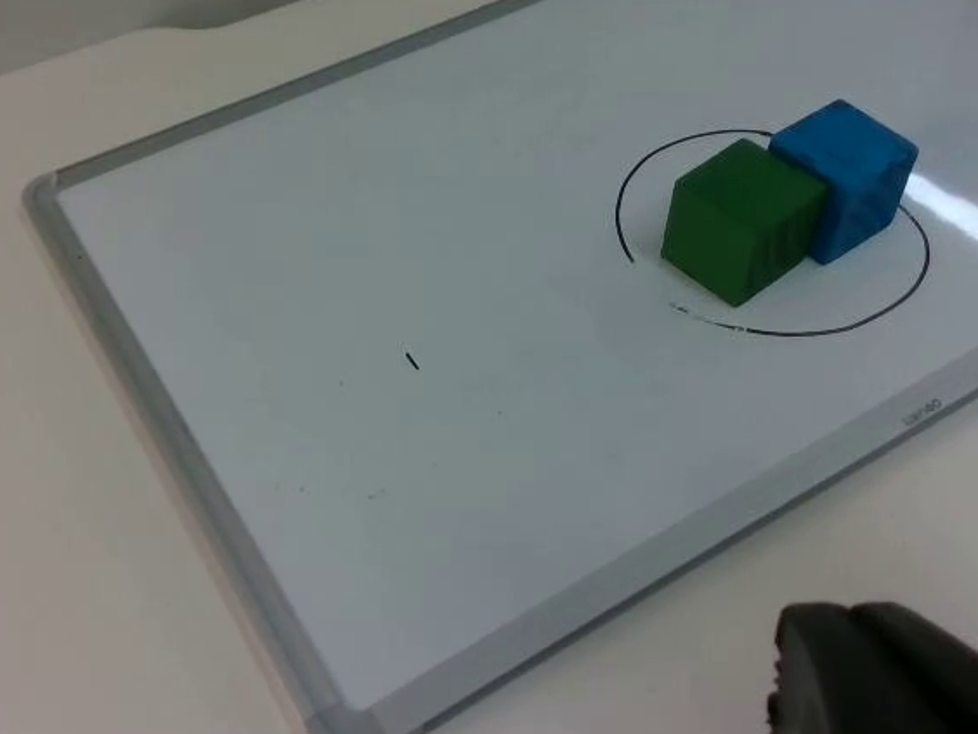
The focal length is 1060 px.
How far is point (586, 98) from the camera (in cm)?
63.0
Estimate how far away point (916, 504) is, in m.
0.444
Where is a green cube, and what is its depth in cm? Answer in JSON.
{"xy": [741, 221], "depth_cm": 48.1}
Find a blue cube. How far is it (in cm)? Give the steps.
Pixel: (852, 172)
Edges: (815, 113), (880, 232)
Apparent span = sqrt((880 - 815)^2 + (232 - 113)^2) = 136 px
Real span: about 6.8 cm
Distance from the camera = focal length * real span / apparent span = 1060 * 6.8 / 136 = 53.0 cm
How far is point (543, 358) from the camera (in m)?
0.502
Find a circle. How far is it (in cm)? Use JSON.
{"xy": [805, 325], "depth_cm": 50.5}
